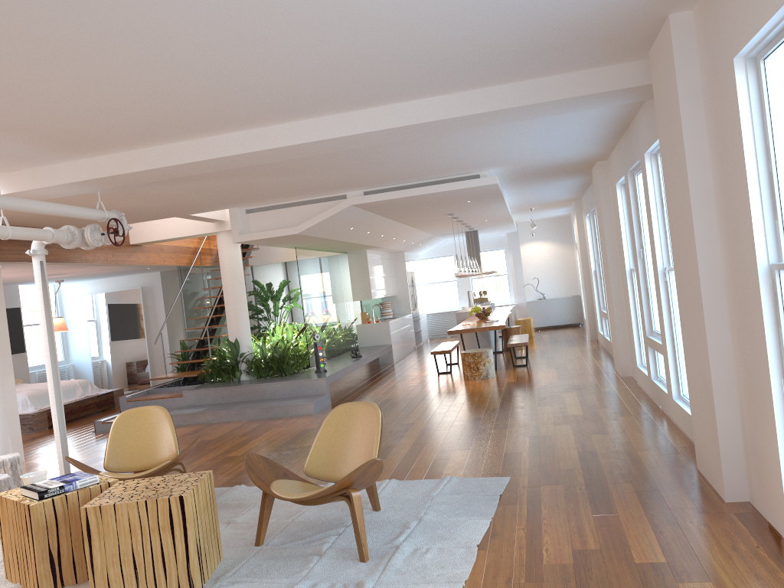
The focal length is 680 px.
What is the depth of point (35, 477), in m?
4.00
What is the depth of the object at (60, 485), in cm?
391.2
